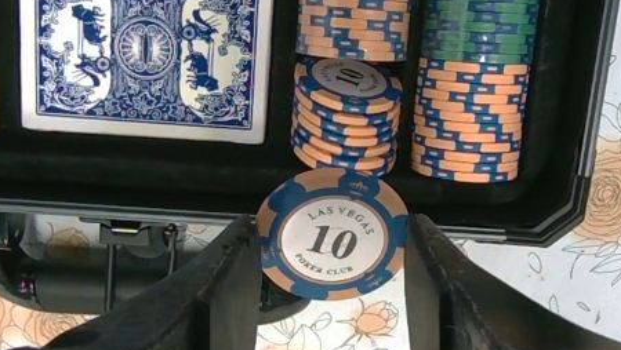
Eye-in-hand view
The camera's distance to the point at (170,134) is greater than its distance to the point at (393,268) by 0.070 m.
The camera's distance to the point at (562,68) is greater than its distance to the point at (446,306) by 0.119 m.
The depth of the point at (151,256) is 0.243 m.
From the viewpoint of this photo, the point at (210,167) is 0.215 m away.
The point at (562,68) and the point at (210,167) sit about 0.130 m from each other.
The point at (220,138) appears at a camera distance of 0.225 m.
